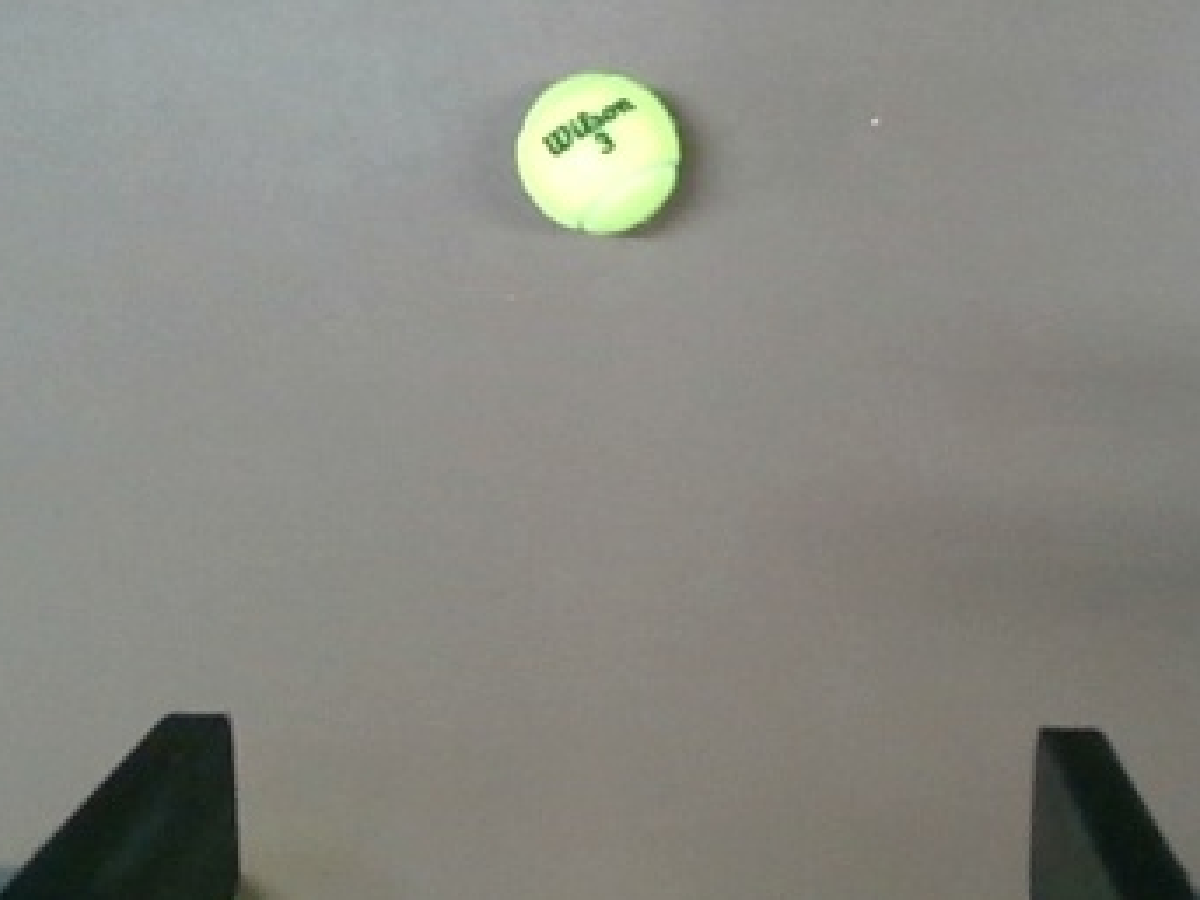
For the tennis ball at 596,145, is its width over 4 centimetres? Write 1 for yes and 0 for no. 1
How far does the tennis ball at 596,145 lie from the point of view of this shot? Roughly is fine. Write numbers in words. fifty-six centimetres
